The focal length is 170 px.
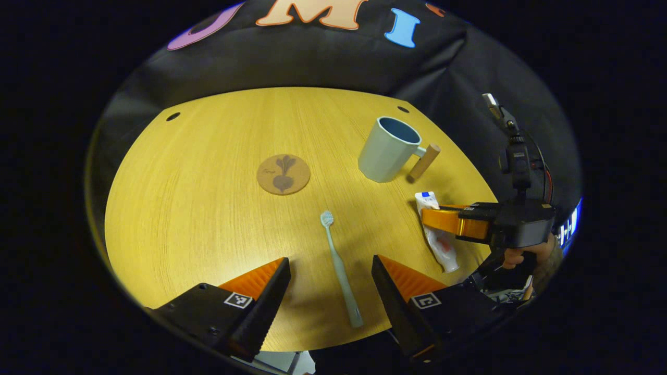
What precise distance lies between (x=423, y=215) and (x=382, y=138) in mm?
139

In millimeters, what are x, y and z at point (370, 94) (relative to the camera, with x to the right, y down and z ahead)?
(154, -467, 572)

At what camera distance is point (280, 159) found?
25.5 centimetres

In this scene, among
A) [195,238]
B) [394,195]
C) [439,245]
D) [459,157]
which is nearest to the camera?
[195,238]

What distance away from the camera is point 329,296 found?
0.155 meters

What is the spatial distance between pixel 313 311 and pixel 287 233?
4.44 inches

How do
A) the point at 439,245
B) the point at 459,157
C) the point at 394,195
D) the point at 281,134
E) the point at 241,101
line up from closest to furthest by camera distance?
the point at 439,245, the point at 394,195, the point at 281,134, the point at 241,101, the point at 459,157

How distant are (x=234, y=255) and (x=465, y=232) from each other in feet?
0.872

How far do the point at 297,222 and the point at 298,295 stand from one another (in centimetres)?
10.3

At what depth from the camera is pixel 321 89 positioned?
508mm

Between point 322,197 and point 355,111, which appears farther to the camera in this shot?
point 355,111

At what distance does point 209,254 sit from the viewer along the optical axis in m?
0.149

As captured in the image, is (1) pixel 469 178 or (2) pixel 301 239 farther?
(1) pixel 469 178

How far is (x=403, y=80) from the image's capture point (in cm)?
53.9

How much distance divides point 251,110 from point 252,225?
35.1 cm

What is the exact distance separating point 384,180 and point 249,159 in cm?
22.8

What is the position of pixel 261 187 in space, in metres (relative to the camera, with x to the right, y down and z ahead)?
(-0.102, -0.009, 0.221)

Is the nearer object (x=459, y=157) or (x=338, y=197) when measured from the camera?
(x=338, y=197)

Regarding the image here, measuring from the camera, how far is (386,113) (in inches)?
18.65

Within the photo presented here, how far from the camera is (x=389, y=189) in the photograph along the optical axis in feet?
0.888

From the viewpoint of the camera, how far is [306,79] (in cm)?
48.0

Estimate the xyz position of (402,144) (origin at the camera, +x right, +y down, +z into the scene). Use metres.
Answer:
(0.092, -0.075, 0.202)

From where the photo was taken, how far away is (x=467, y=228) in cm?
13.6
